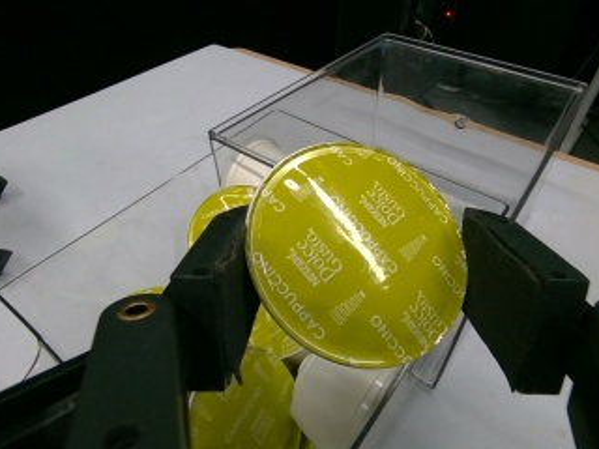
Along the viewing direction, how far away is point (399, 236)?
It's roughly 95 millimetres from the lens.
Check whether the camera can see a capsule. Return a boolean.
true
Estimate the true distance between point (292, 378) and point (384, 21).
About 1491 millimetres, straight-line.
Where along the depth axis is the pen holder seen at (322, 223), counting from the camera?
I don't see any pen holder in this image.
